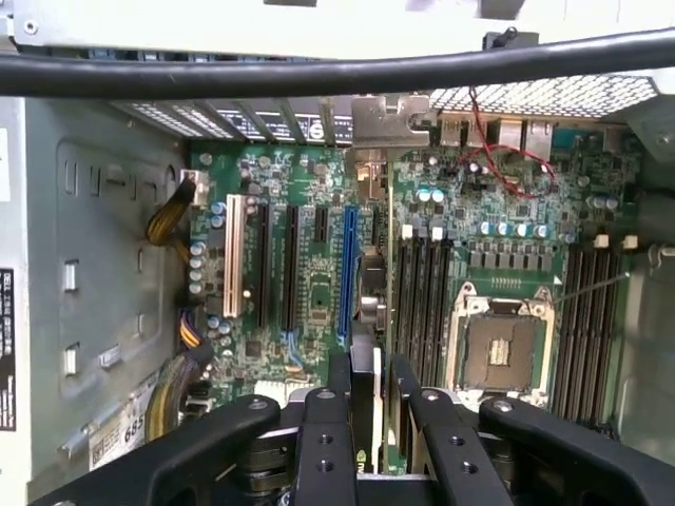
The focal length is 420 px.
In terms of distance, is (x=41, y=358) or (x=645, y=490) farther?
(x=41, y=358)

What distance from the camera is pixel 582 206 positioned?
297 mm

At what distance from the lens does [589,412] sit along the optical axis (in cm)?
30.8

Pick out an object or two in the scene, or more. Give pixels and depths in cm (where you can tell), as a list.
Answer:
- green motherboard (317, 286): 30.3 cm
- gpu (366, 316)

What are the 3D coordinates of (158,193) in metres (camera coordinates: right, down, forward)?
(-0.114, -0.041, 0.266)

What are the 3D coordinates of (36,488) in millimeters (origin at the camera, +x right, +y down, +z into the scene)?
(-123, 94, 168)

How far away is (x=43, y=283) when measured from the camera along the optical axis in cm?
16.5

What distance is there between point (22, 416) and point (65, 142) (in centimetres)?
11.2

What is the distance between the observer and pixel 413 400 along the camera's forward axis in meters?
0.113

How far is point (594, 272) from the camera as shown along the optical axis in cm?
30.0

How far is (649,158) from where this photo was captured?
287 millimetres

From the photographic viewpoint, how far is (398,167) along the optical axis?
0.968 feet

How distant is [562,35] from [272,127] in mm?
155

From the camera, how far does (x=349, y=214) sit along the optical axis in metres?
0.289

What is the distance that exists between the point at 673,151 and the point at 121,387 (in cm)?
33.6

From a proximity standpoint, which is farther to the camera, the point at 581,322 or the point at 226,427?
the point at 581,322

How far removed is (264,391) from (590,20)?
366 mm
